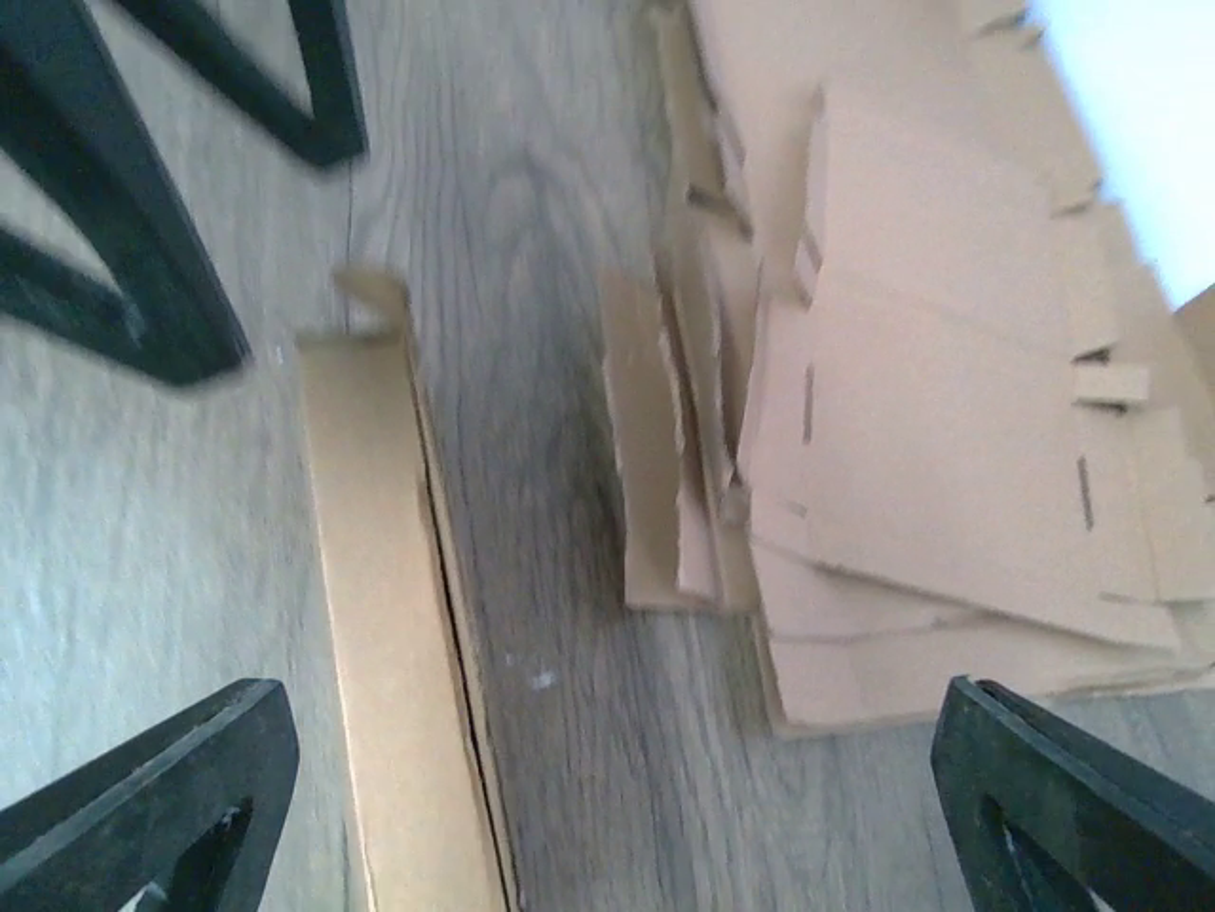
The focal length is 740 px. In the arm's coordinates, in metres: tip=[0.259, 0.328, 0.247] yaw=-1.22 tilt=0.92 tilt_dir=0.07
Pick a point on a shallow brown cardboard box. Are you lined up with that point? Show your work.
Shallow brown cardboard box: pixel (428, 821)
Going straight down, the gripper lands at: (475, 755)
Offset right in the picture ≈ -0.010 m
Offset up in the picture ≈ -0.015 m
Picture right, in the arm's axes = (cos(yaw), sin(yaw)) = (cos(-1.22), sin(-1.22)) = (0.344, -0.939)
Picture up, in the arm's axes = (-sin(yaw), cos(yaw)) = (0.939, 0.344)
Move = offset right · picture right + offset up · picture up = -0.010 · (0.344, -0.939) + (-0.015) · (0.939, 0.344) = (-0.018, 0.004) m
Goal = tip + move = (0.259, 0.328) + (-0.018, 0.004) = (0.241, 0.332) m
Length of the move = √((-0.018)² + 0.004²) = 0.018 m
Lined up (within 0.02 m)? 0.018 < 0.02, so yes
